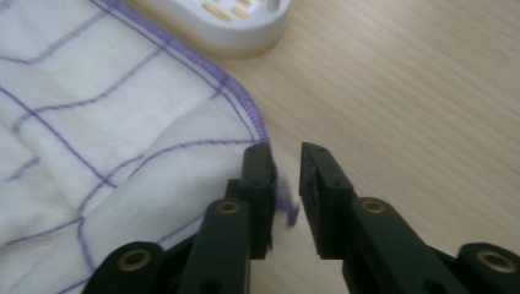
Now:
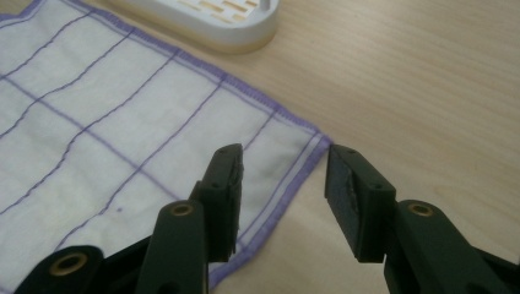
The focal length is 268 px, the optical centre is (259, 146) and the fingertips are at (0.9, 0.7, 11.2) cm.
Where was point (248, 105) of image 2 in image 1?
[240, 123]
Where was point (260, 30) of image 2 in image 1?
[263, 34]
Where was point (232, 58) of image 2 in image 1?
[227, 63]
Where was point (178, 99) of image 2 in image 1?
[166, 104]
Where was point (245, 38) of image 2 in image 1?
[245, 42]
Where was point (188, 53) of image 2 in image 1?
[183, 42]
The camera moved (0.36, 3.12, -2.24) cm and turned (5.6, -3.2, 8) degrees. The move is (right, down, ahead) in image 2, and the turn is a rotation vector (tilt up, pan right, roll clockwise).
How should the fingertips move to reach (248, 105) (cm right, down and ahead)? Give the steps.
In image 1: (240, 123)
Lens distortion: small
Without the rotation = (240, 123) rotated by (-5.6, 3.2, -8) degrees = (254, 151)
Shift in y = 151 - 105 = 46 px
Pixels from centre = 151 - 146 = 5 px
Depth = (focal length * move down - pixels from centre * move ahead) / shift = (268 * 3.12 - 5 * (-2.24)) / 46 = (836.16 - (-11.2)) / 46 = 847.36 / 46 = 18.4 cm
Right of the camera = (x - centre x) * depth / focal length = (248 - 259) * 18.4 / 268 = -0.8 cm
Down from the camera = (y - centre y) * depth / focal length = (105 - 146) * 18.4 / 268 = -2.8 cm
Offset = (right, down, depth) - fingertips = (-0.8, -2.8, 18.4) - (0.9, 0.7, 11.2) = (-1.7, -3.5, 7.2) cm
Between the fingers? no
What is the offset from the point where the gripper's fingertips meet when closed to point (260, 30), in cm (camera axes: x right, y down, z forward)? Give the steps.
In image 1: (263, 34)
Lens distortion: small
Without the rotation = (263, 34) rotated by (-5.6, 3.2, -8) degrees = (264, 63)
Shift in y = 63 - 30 = 33 px
Pixels from centre = 63 - 146 = -83 px
Depth = (focal length * move down - pixels from centre * move ahead) / shift = (268 * 3.12 - (-83) * (-2.24)) / 33 = (836.16 - 185.92) / 33 = 650.24 / 33 = 19.7 cm
Right of the camera ≈ 0.1 cm
Down from the camera ≈ -8.7 cm
Offset = (right, down, depth) - fingertips = (0.1, -8.7, 19.7) - (0.9, 0.7, 11.2) = (-0.8, -9.4, 8.5) cm
Between the fingers? no
